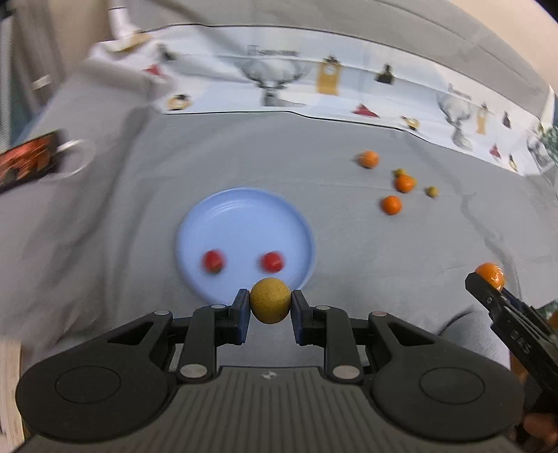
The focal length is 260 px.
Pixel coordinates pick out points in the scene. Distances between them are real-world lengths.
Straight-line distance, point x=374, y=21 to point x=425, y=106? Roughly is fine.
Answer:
31cm
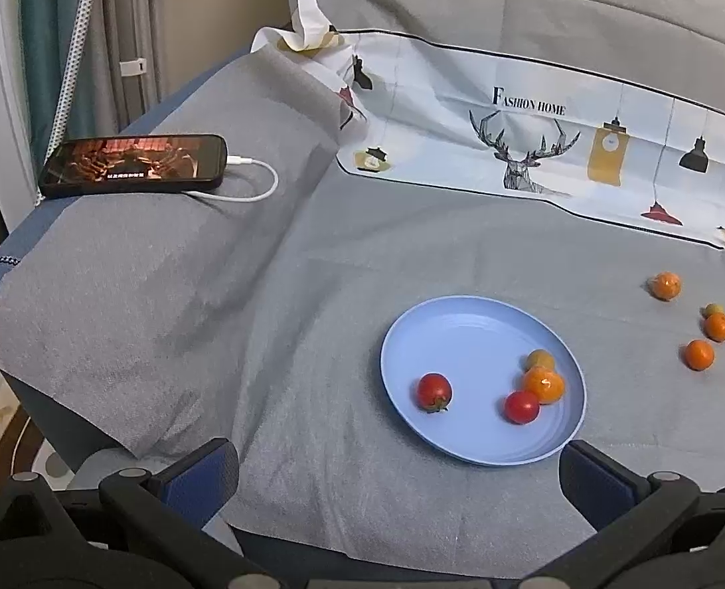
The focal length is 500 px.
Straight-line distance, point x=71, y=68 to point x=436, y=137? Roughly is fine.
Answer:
60cm
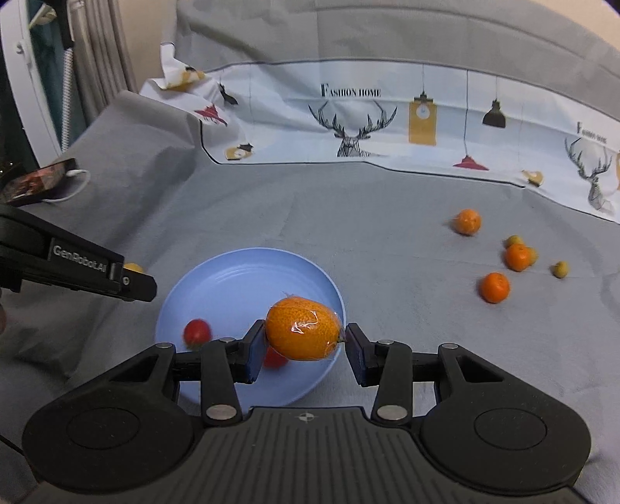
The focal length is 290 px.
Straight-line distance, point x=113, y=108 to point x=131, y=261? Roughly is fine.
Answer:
26cm
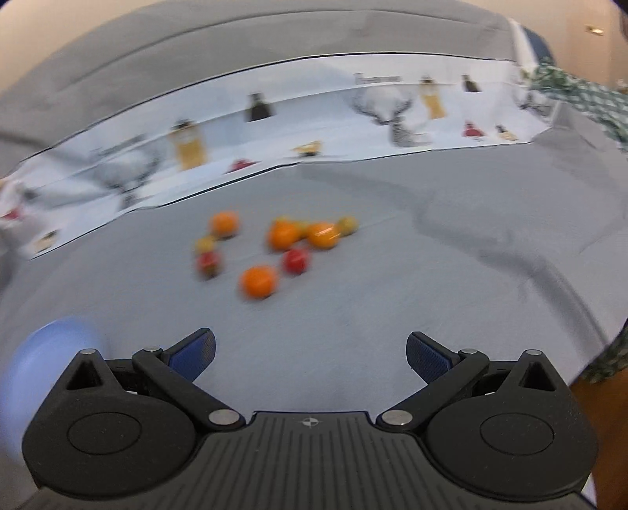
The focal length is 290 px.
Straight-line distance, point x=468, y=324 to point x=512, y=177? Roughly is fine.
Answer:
40cm
